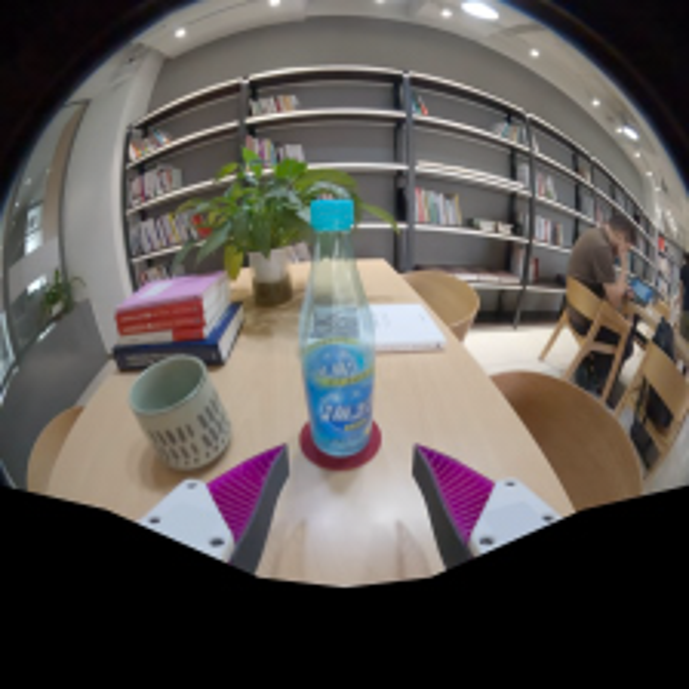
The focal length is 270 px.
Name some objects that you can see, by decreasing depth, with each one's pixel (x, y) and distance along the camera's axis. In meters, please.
- wooden chair: [444, 293]; 0.878 m
- white notebook: [398, 327]; 0.465 m
- green potted plant: [262, 213]; 0.449 m
- blue book: [213, 349]; 0.380 m
- red book: [179, 296]; 0.360 m
- red round coaster: [309, 447]; 0.264 m
- ceramic cup: [176, 404]; 0.191 m
- clear plastic bottle: [336, 333]; 0.184 m

